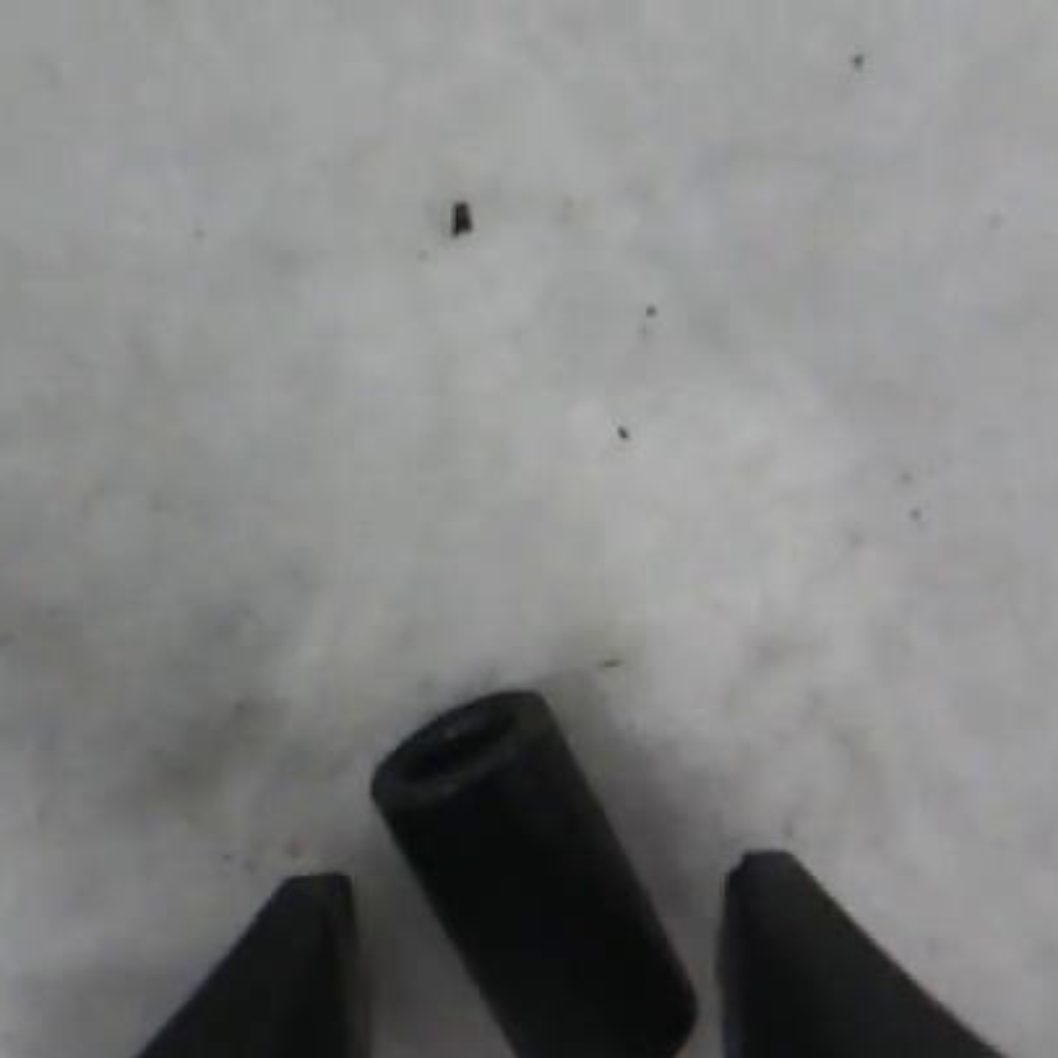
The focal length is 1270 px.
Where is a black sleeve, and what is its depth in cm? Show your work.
Position in the image: (535, 895)
Opposite edges: (454, 944), (627, 852)
Apparent size = sqrt((627 - 454)^2 + (944 - 852)^2) = 196 px
Physical size: about 1.8 cm
Depth = focal length * physical size / apparent size = 1270 * 1.8 / 196 = 11.7 cm
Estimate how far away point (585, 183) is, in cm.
11.5
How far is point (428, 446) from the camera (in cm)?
11.9
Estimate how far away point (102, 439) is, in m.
0.12
